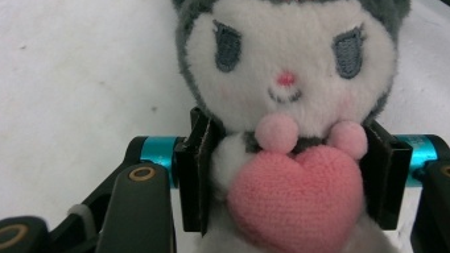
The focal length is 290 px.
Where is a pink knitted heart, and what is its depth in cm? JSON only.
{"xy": [294, 196], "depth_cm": 5.1}
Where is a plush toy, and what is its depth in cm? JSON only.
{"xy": [290, 16], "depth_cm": 5.8}
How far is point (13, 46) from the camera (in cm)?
12.9
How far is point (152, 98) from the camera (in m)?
0.122
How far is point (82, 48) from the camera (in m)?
0.127
